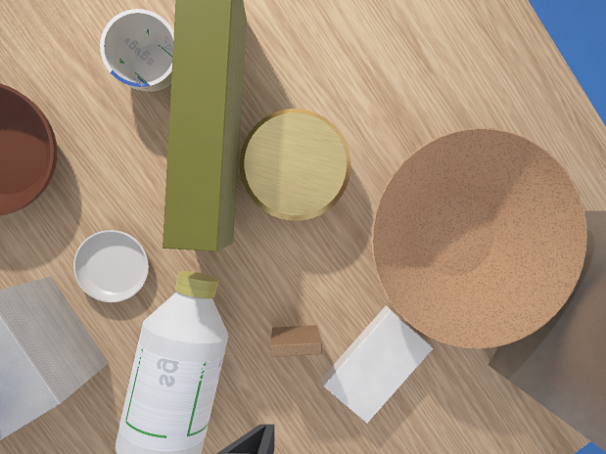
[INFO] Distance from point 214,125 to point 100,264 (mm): 165
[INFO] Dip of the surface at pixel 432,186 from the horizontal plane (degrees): 42
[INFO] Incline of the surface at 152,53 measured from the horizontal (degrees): 0
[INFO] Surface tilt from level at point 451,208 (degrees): 0
